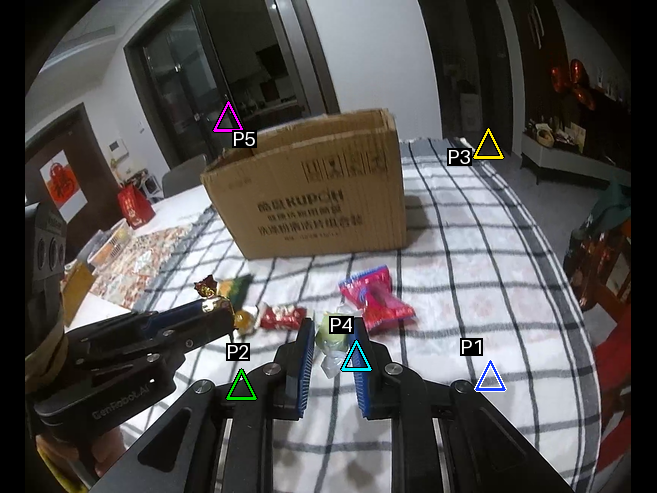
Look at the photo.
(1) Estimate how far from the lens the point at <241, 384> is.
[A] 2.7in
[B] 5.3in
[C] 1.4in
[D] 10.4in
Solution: [A]
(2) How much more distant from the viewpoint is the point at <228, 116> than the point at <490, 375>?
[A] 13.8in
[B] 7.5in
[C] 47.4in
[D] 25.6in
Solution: [C]
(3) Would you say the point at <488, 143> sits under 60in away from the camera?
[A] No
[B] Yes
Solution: [A]
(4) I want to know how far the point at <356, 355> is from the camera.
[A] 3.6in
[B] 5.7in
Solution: [A]
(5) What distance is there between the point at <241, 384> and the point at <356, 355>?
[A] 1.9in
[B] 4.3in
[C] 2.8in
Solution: [A]
